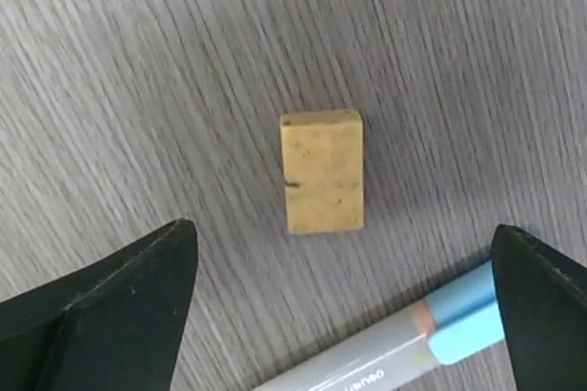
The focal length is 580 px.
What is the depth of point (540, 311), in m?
0.11
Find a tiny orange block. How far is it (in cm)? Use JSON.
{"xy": [322, 171], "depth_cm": 15.7}
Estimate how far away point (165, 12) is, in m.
0.15
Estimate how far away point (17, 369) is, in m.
0.07
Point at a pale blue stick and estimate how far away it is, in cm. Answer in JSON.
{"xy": [365, 375], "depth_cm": 18.5}
